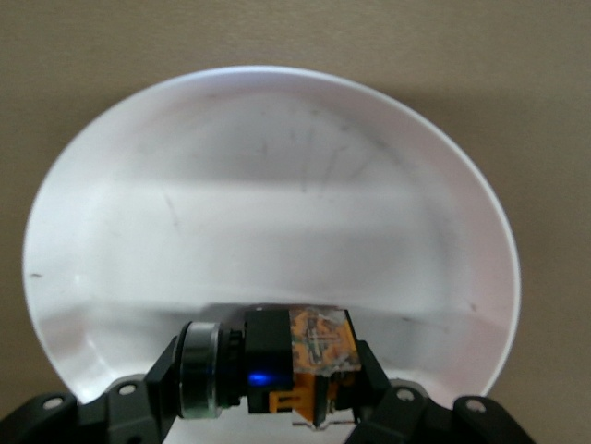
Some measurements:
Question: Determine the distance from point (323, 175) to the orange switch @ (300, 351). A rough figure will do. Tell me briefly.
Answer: The segment joining point (323, 175) and the orange switch @ (300, 351) has a length of 64 mm.

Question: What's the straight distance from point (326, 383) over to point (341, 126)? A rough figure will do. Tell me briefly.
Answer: Straight-line distance, point (326, 383) to point (341, 126): 88 mm.

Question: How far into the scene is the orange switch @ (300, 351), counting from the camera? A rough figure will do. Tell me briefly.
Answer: Measured from the camera, the orange switch @ (300, 351) is 125 mm away.

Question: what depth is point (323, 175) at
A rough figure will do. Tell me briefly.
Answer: Seen from the camera, point (323, 175) lies at a depth of 132 mm.

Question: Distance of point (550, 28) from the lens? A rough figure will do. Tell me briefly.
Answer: From where the picture was taken, point (550, 28) is about 114 mm away.

